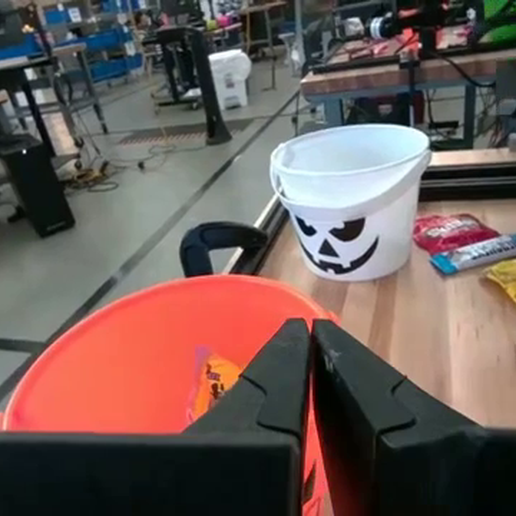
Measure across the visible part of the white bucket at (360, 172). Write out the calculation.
True size ≈ 13.0 cm
Opposite edges: (279, 177), (429, 152)
Size in the image = √((429 - 279)² + (177 - 152)²) = 152 px
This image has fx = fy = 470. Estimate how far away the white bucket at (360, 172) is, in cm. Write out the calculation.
Distance from the camera = focal length · true size / size in the image = 470 · 13.0 / 152 = 40.2 cm
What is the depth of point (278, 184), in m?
0.432
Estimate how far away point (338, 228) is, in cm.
41.4
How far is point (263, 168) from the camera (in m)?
3.478
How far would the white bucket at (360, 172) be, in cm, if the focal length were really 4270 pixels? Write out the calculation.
Distance from the camera = focal length · true size / size in the image = 4270 · 13.0 / 152 = 365.2 cm
